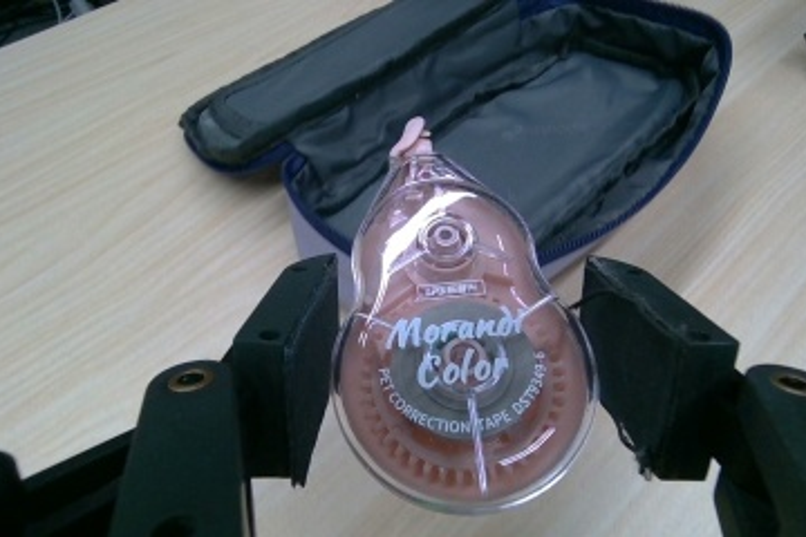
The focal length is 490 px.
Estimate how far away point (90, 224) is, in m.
0.250
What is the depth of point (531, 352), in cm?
8.0
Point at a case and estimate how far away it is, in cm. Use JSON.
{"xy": [565, 90], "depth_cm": 27.7}
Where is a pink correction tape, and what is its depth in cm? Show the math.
Pixel: (464, 385)
Opposite edges: (335, 383), (538, 273)
Span in pixels = √((538 − 335)² + (383 − 273)²) = 231 px
Physical span ≈ 4.0 cm
Distance = focal length × physical span ÷ span in pixels = 490 × 4.0 ÷ 231 = 8.5 cm
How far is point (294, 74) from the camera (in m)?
0.283
